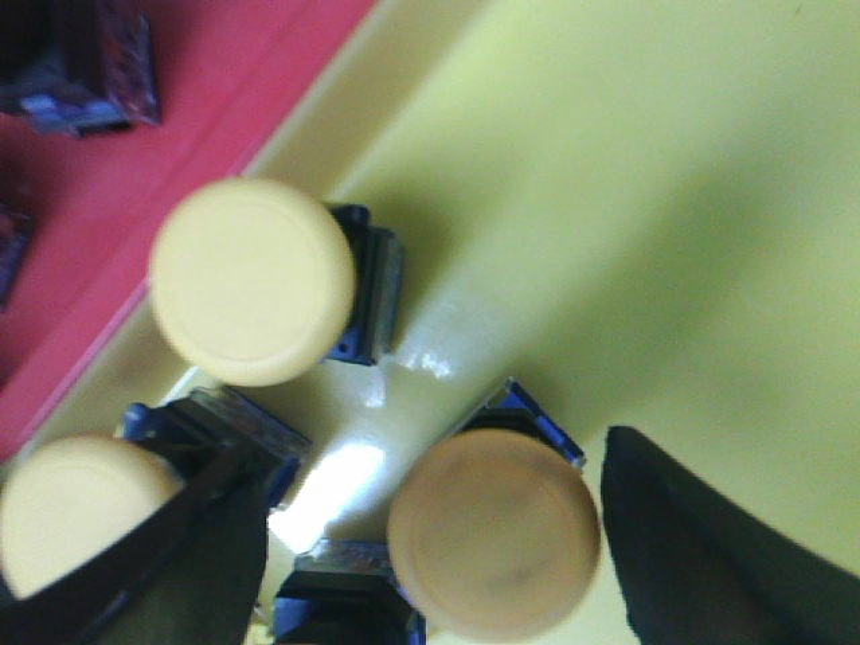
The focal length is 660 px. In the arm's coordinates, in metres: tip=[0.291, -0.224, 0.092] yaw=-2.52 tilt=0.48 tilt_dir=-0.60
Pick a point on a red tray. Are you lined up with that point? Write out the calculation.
Red tray: at (237, 63)
Where the gripper would land: (438, 487)
Gap right in the image ≈ -0.068 m
Gap up in the image ≈ 0.114 m
Image right, in the arm's axes = (cos(yaw), sin(yaw)) = (cos(-2.52), sin(-2.52)) = (-0.813, -0.582)
Image up, in the arm's axes = (-sin(yaw), cos(yaw)) = (0.582, -0.813)
Move = gap right × image right + gap up × image up = -0.068 × (-0.813, -0.582) + 0.114 × (0.582, -0.813) = (0.122, -0.053) m
Target = tip + move = (0.291, -0.224) + (0.122, -0.053) = (0.413, -0.277) m
Length of the move = √(0.122² + (-0.053)²) = 0.133 m
Lined up (within 0.02 m)? 0.133 ≥ 0.02, so no
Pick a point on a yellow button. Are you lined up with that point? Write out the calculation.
Yellow button: at (251, 272)
Where the gripper would land: (438, 487)
Gap right in the image ≈ -0.033 m
Gap up in the image ≈ 0.040 m
Image right, in the arm's axes = (cos(yaw), sin(yaw)) = (cos(-2.52), sin(-2.52)) = (-0.813, -0.582)
Image up, in the arm's axes = (-sin(yaw), cos(yaw)) = (0.582, -0.813)
Move = gap right × image right + gap up × image up = -0.033 × (-0.813, -0.582) + 0.040 × (0.582, -0.813) = (0.050, -0.013) m
Target = tip + move = (0.291, -0.224) + (0.050, -0.013) = (0.341, -0.237) m
Length of the move = √(0.050² + (-0.013)²) = 0.052 m
Lined up (within 0.02 m)? 0.052 ≥ 0.02, so no
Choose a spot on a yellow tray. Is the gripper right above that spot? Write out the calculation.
Yellow tray: at (616, 184)
Where the gripper would land: (438, 487)
Gap right in the image ≈ 0.041 m
Gap up in the image ≈ 0.071 m
Image right, in the arm's axes = (cos(yaw), sin(yaw)) = (cos(-2.52), sin(-2.52)) = (-0.813, -0.582)
Image up, in the arm's axes = (-sin(yaw), cos(yaw)) = (0.582, -0.813)
Move = gap right × image right + gap up × image up = 0.041 × (-0.813, -0.582) + 0.071 × (0.582, -0.813) = (0.008, -0.082) m
Target = tip + move = (0.291, -0.224) + (0.008, -0.082) = (0.299, -0.306) m
Length of the move = √(0.008² + (-0.082)²) = 0.082 m
Lined up (within 0.02 m)? 0.082 ≥ 0.02, so no
